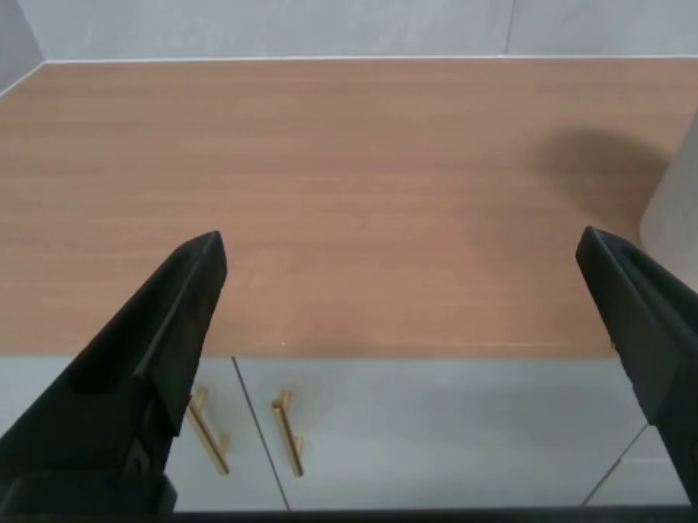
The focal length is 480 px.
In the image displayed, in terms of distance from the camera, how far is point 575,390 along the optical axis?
413 millimetres

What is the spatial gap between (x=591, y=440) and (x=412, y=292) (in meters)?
0.286

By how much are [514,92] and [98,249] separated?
1.961ft

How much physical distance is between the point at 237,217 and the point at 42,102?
447 mm

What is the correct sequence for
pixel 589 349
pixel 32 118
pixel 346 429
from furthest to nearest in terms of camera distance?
pixel 32 118
pixel 346 429
pixel 589 349

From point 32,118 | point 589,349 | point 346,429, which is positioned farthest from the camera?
point 32,118

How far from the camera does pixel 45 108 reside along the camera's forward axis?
0.703 m

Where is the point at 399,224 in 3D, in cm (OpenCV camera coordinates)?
(5.2, -3.8, 47.7)

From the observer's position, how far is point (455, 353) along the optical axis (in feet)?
1.202

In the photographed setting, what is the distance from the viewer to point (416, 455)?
0.533m

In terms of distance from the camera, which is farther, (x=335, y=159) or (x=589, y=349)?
(x=335, y=159)

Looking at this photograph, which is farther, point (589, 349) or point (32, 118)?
point (32, 118)

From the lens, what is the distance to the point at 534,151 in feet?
1.876

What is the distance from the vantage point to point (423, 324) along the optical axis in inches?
14.98

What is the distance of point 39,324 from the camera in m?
0.401

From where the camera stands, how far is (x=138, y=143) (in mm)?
617

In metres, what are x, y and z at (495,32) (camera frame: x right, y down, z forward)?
(0.244, -0.380, 0.770)

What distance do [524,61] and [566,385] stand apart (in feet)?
1.963

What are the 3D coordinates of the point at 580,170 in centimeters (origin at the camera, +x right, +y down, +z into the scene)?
(27.2, -10.7, 53.9)

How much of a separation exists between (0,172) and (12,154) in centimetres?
4.2

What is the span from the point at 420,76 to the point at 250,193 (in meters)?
0.387

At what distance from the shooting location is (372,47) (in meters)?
0.796
